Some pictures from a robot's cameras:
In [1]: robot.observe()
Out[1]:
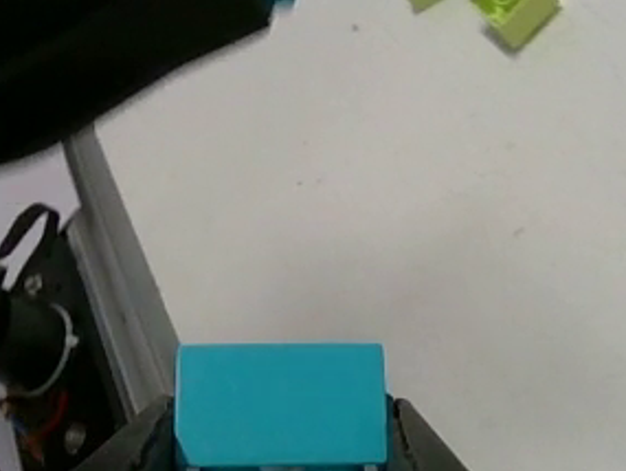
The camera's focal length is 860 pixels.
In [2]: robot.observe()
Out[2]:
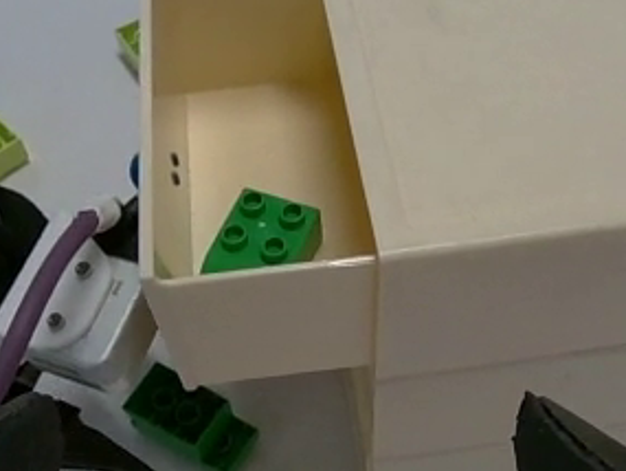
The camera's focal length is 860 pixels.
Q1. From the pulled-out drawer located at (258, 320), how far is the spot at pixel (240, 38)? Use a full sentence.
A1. From the pulled-out drawer located at (258, 320) to the spot at pixel (240, 38) it is 14.8 centimeters.

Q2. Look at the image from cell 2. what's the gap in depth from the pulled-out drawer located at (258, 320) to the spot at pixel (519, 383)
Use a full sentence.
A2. Measured from the camera, the spot at pixel (519, 383) sits behind the pulled-out drawer located at (258, 320) by 5.9 centimeters.

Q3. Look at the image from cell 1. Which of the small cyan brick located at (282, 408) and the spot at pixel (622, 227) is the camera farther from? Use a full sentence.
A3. From the camera's viewpoint, the farther of the small cyan brick located at (282, 408) and the spot at pixel (622, 227) is the spot at pixel (622, 227).

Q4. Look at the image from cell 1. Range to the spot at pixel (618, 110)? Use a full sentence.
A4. From the lens, the spot at pixel (618, 110) is about 40.4 centimeters away.

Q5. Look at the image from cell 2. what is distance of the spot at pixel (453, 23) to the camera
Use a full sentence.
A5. The camera is separated from the spot at pixel (453, 23) by 30.2 centimeters.

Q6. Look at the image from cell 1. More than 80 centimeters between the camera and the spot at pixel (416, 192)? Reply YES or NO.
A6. NO

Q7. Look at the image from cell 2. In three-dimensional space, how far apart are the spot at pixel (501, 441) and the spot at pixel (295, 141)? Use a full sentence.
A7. Measured point to point, the spot at pixel (501, 441) and the spot at pixel (295, 141) are 15.9 centimeters apart.

